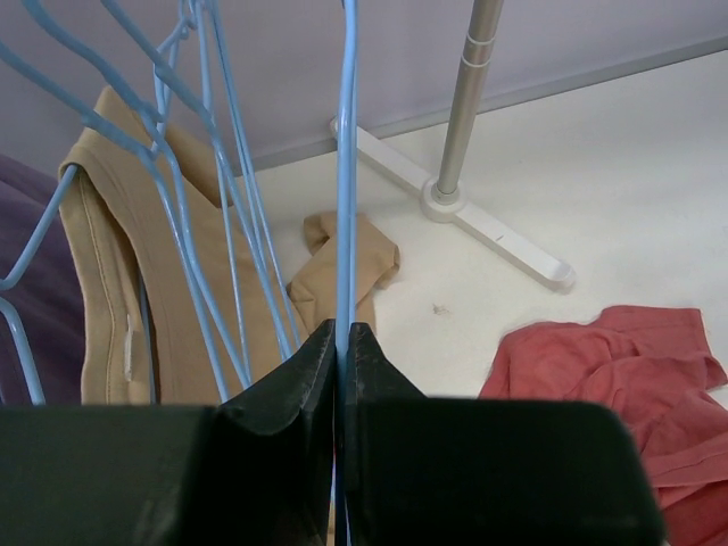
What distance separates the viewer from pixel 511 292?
54.4 centimetres

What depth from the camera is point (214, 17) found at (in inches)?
16.38

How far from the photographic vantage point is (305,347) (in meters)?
0.116

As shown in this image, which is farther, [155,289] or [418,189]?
[418,189]

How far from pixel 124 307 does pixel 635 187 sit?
618 millimetres

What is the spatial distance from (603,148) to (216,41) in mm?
511

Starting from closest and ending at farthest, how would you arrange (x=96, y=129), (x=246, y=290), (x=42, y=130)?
(x=96, y=129), (x=246, y=290), (x=42, y=130)

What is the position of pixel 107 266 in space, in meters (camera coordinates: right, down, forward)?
(-0.149, -0.008, 0.261)

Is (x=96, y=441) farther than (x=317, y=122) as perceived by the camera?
No

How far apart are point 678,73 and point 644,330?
1.342 feet

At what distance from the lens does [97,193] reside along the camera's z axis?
0.265 metres

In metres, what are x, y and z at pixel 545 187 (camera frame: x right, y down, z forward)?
(0.248, -0.124, 0.591)

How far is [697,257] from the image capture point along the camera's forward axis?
55.0cm

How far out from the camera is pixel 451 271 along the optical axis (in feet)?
1.823

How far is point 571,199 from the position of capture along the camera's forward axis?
58.3 centimetres

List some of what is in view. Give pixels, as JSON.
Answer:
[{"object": "hangers", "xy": [347, 171]}]

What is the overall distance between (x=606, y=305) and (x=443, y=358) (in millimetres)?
211

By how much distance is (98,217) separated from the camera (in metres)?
0.263
